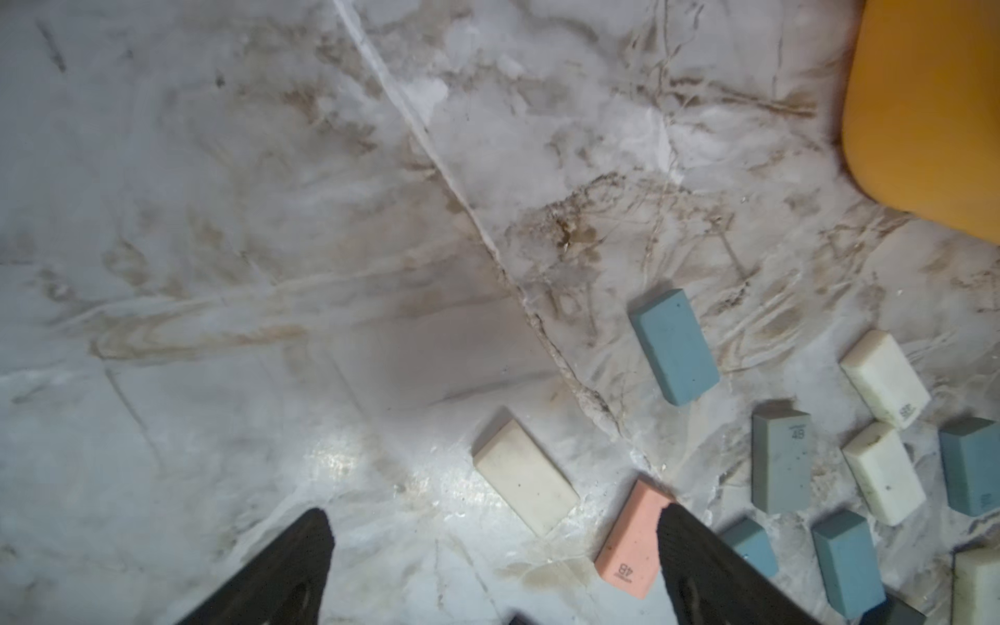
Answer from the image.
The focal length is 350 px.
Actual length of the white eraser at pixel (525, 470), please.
5.0 centimetres
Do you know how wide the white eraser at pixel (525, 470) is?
2.5 centimetres
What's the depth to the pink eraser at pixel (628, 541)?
15.9 centimetres
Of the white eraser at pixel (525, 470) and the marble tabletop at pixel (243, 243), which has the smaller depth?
The marble tabletop
